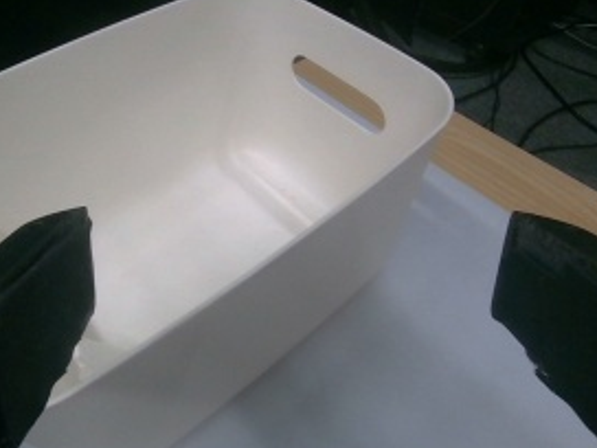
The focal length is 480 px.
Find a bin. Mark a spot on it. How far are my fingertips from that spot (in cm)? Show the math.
Where the fingertips would meet: pixel (282, 236), depth ≈ 11.2 cm
Bin: pixel (220, 198), depth ≈ 38.7 cm
Ahead = object depth - fingertip depth = 38.7 - 11.2 = 27.5 cm
Right of the fingertips ≈ -2.9 cm
Down from the fingertips ≈ -1.4 cm
Distance = √(ahead² + right² + down²) = √(27.5² + (-2.9)² + (-1.4)²) = 27.7 cm
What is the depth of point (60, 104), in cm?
28.9
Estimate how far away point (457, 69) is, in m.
1.506
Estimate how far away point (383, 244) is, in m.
0.288
